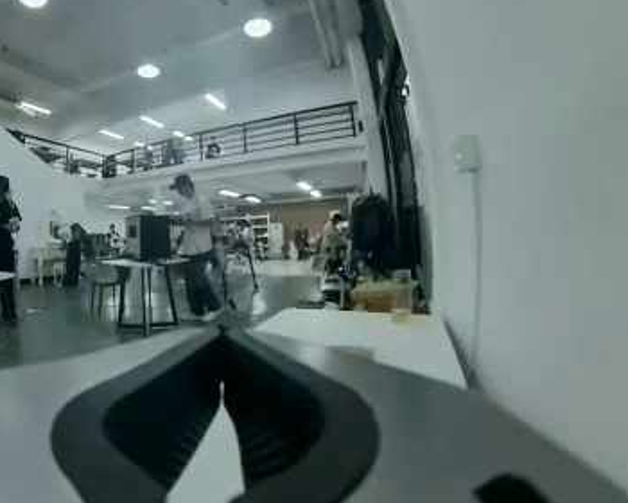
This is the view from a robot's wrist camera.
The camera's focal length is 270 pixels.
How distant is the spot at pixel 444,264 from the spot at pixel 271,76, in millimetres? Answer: About 6678 mm
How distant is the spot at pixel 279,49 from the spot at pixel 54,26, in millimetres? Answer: About 5090 mm
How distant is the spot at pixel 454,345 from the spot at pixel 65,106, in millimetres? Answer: About 9727 mm
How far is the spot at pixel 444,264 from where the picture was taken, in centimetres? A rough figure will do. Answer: About 99 cm
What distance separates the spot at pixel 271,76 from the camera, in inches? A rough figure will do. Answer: About 230 in
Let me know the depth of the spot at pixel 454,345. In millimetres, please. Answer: About 879 mm
